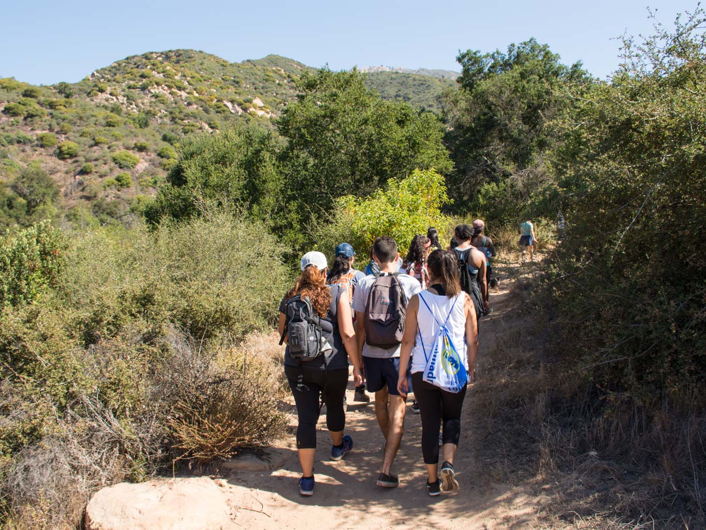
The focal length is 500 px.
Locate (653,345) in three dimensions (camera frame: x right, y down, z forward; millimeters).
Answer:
(2339, 629, 3971)

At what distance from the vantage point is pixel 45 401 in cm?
433

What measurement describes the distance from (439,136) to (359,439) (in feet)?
54.2

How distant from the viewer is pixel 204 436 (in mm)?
4257

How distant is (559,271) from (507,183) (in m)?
13.7

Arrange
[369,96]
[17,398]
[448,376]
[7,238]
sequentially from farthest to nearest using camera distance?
[369,96] > [7,238] > [17,398] > [448,376]

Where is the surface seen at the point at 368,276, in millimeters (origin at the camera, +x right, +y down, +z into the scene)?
(129, 96, 4276)

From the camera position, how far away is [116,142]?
3963cm

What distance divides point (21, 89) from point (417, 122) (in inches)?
1735

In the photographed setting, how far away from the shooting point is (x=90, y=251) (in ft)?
30.9

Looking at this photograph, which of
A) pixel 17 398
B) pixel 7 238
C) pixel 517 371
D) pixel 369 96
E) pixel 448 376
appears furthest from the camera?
pixel 369 96

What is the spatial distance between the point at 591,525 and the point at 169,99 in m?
54.6

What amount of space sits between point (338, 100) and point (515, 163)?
26.1 ft

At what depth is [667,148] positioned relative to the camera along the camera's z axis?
175 inches

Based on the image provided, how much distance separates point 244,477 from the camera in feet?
13.8

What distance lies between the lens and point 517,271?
6.75 metres

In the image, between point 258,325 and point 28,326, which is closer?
point 28,326

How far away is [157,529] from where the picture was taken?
11.3 ft

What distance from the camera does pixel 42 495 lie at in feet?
12.0

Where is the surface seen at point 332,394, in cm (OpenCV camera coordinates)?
(-16, 99, 389)

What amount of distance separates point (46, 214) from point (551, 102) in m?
25.6

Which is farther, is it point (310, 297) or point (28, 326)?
point (28, 326)

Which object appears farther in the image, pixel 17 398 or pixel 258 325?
pixel 258 325
